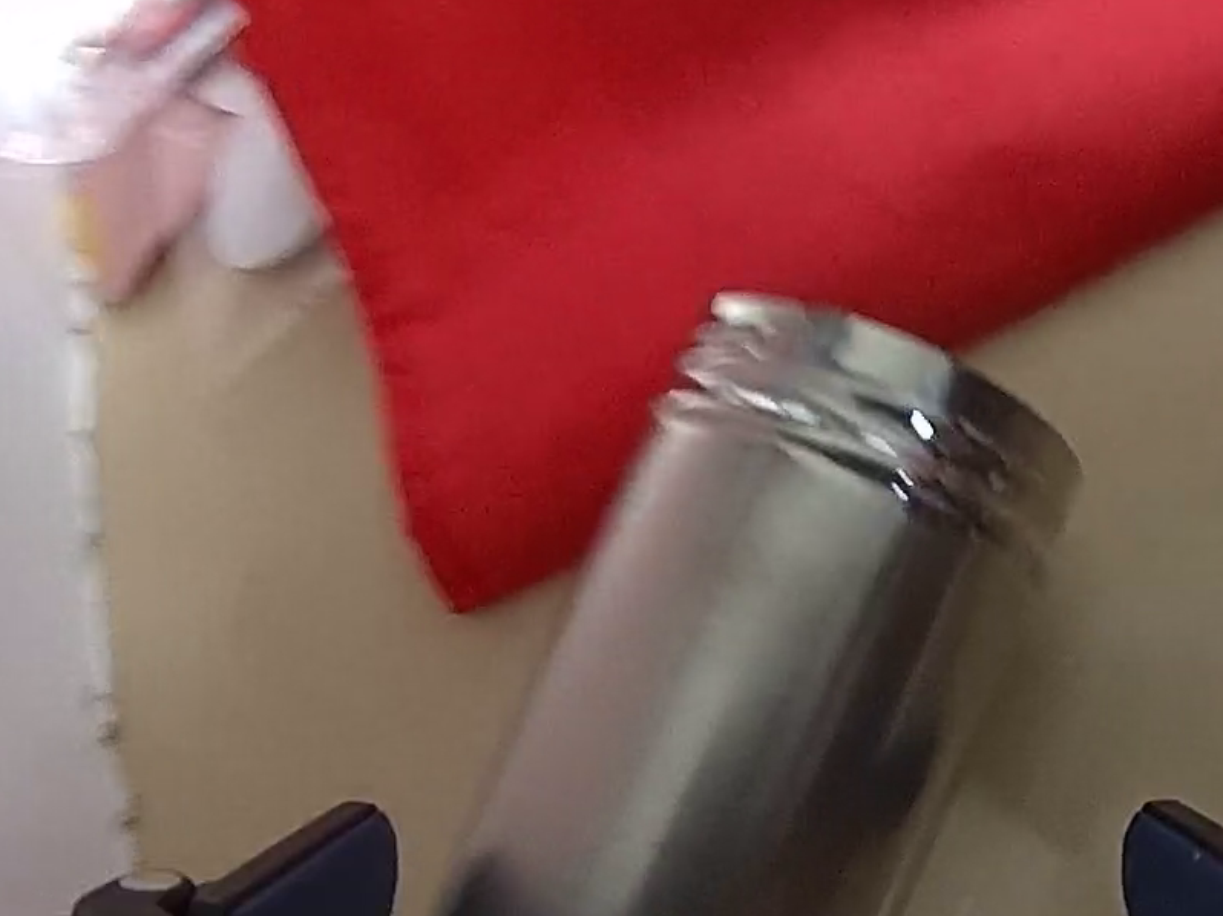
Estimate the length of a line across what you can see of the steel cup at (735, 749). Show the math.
Real span ~ 5.5 cm
Edges: (546, 666), (926, 834)
Span in pixels = sqrt((926 - 546)**2 + (834 - 666)**2) = 415 px
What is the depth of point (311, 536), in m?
0.244
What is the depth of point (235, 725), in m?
0.237
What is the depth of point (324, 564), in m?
0.240
